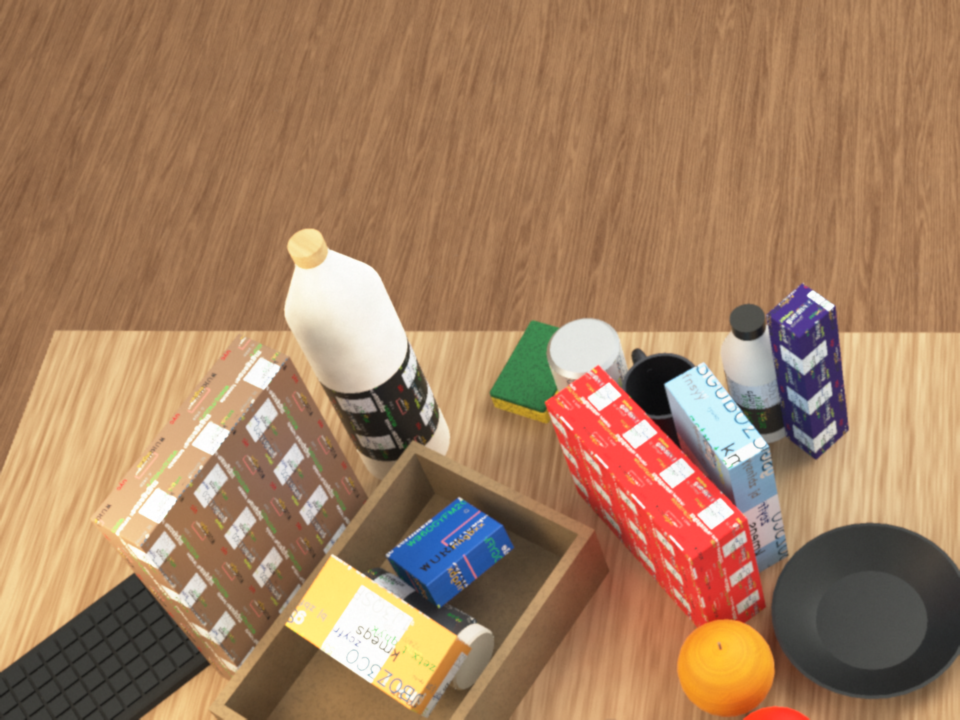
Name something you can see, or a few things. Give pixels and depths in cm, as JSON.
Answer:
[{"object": "box", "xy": [234, 502], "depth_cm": 135.8}]

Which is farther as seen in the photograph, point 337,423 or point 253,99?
point 253,99

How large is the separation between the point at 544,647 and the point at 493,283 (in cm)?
134.9

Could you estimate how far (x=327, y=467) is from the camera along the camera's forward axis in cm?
145.4

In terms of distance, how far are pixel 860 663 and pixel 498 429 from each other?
41.4 cm

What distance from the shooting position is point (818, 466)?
151.2 centimetres

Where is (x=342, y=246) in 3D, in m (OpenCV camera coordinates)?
(-0.233, -0.192, 2.867)

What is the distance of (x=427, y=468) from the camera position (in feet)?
5.065

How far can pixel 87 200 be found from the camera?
3.078 meters

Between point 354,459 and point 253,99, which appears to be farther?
point 253,99

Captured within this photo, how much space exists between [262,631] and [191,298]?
1491mm

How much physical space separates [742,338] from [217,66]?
6.527 feet

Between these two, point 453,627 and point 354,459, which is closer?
point 453,627

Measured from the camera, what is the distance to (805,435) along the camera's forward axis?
1.496m

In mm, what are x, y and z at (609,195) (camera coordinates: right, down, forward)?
(214, -272, 2793)

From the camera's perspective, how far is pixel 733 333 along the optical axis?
143.8cm

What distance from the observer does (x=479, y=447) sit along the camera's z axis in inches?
63.34

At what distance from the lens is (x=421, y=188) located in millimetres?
2901
